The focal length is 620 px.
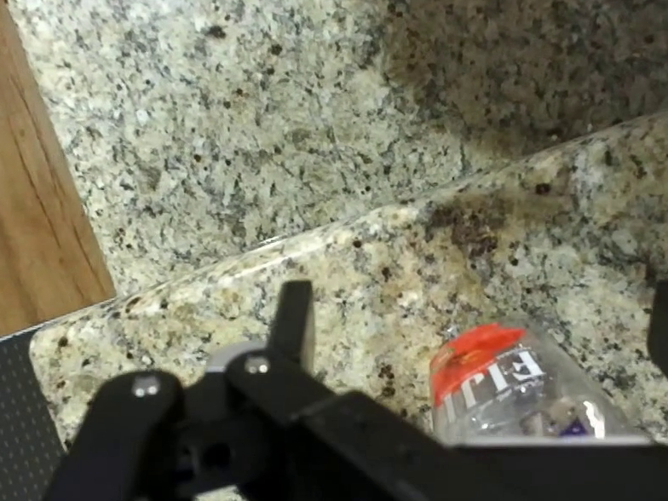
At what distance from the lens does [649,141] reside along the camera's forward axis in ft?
0.954

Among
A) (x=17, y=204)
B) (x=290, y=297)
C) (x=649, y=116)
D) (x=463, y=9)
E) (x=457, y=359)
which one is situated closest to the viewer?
(x=290, y=297)

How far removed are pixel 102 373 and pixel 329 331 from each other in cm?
12.1

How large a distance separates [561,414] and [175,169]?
0.325 metres

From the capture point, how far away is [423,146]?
41.5cm

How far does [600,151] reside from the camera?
29.4 centimetres

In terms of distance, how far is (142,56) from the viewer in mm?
429

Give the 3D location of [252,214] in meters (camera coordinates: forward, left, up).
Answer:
(0.433, 0.055, 0.025)

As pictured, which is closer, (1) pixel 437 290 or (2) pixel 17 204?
(1) pixel 437 290

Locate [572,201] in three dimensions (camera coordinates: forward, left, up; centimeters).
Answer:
(29.7, -11.6, 2.4)

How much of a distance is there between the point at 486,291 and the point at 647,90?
0.661 feet

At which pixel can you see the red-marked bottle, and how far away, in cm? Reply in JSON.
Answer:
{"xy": [494, 386], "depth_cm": 21.1}

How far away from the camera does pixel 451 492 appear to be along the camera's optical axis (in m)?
0.075

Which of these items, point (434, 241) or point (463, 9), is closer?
point (434, 241)

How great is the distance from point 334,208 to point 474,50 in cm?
13.9

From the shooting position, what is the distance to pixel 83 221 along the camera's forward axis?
132.0 centimetres

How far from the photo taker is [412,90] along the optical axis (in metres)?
0.412

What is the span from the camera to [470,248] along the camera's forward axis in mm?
305
